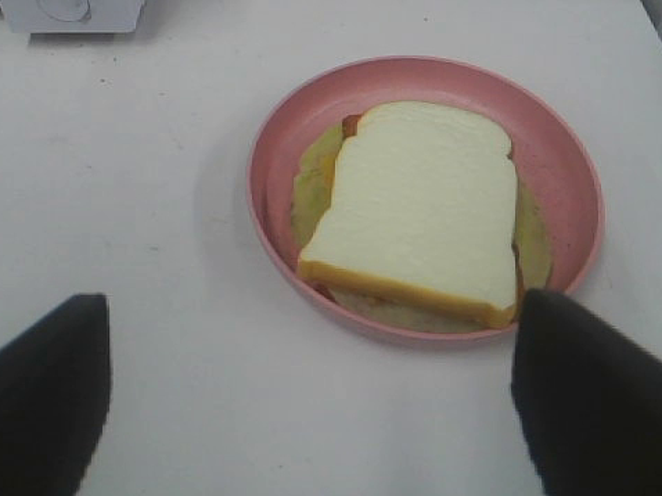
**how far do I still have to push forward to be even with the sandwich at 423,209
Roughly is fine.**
24 centimetres

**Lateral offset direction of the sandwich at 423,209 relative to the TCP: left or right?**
right

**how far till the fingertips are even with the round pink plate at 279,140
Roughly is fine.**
33 centimetres

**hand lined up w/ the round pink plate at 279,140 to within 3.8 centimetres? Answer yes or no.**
no

